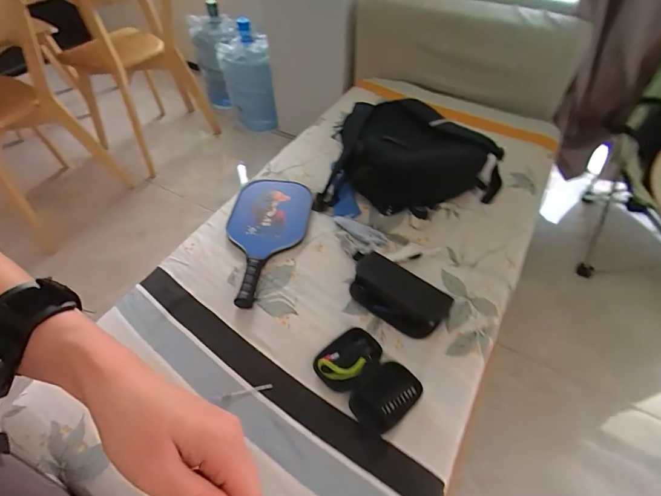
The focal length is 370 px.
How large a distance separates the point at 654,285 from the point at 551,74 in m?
0.73

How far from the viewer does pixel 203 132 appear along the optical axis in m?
1.86

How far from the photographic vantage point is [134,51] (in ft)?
5.28

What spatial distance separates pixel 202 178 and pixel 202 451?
165.3 cm

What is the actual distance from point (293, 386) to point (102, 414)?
0.50 metres

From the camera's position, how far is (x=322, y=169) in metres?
1.07

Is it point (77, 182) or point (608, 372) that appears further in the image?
point (77, 182)

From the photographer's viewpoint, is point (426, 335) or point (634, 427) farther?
point (634, 427)

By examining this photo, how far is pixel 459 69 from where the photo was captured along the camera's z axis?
123.6 cm

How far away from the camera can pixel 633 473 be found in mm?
951

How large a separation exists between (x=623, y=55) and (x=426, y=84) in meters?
0.65

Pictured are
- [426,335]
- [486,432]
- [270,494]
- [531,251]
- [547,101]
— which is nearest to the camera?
[270,494]

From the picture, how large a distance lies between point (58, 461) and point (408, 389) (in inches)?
23.68

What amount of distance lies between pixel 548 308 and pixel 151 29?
2.02 m

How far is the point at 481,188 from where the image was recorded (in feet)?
3.28

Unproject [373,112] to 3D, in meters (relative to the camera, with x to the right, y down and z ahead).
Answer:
(0.131, -0.409, 1.132)

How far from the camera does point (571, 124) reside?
4.752 ft

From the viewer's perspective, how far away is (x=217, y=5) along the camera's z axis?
172.5cm

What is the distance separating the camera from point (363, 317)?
774mm

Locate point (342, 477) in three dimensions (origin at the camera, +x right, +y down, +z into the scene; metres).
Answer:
(0.019, 0.364, 0.594)

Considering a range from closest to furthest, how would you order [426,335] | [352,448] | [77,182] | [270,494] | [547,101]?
[270,494], [352,448], [426,335], [547,101], [77,182]

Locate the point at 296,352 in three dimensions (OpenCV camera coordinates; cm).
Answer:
(-6.5, 19.9, 71.4)

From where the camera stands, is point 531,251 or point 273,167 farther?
point 531,251
